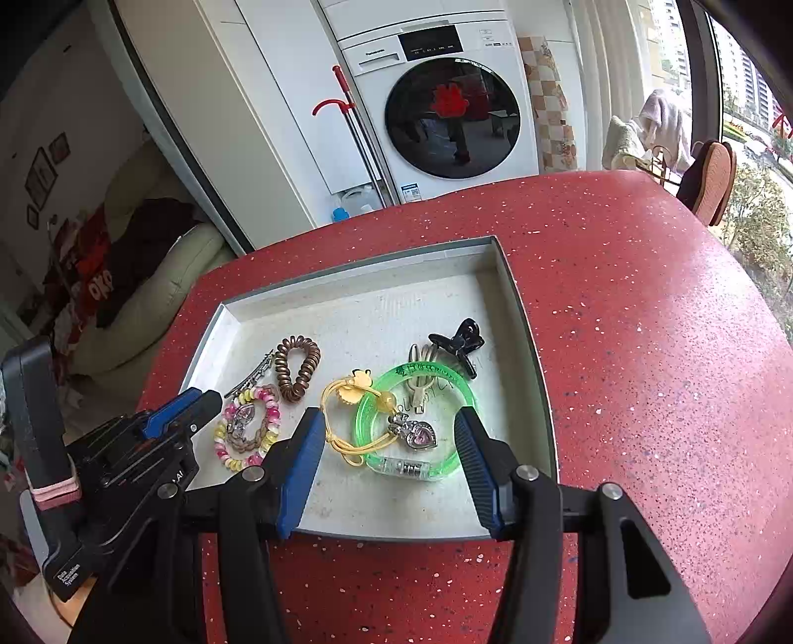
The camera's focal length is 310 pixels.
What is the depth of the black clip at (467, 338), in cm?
20.4
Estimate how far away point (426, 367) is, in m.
0.186
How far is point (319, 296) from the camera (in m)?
0.287
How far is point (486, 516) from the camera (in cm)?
7.2
